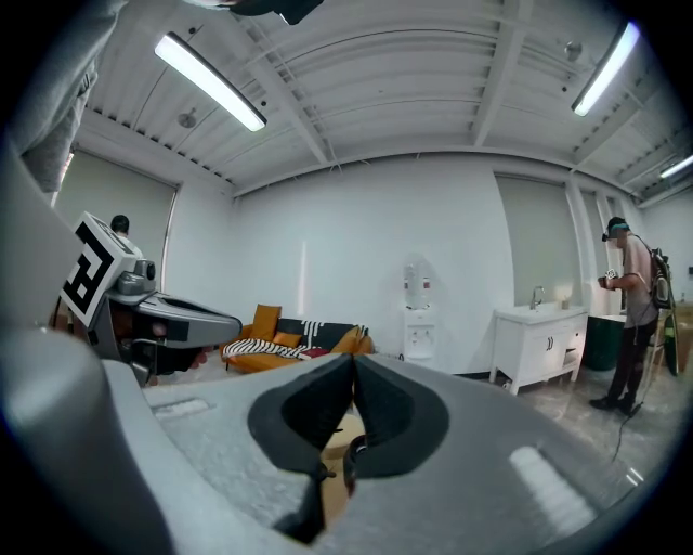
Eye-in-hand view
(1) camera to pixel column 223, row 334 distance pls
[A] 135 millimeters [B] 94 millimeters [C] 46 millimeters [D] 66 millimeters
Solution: A
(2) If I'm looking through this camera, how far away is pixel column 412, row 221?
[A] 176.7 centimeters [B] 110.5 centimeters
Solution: A
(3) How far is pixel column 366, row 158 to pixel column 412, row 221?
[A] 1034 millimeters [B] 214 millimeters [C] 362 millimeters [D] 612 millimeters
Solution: A
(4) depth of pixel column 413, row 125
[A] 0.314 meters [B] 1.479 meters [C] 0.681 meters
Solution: B
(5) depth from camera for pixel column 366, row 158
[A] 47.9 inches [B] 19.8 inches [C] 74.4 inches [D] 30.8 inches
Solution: C
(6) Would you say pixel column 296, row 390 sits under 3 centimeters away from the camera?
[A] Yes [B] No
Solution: B
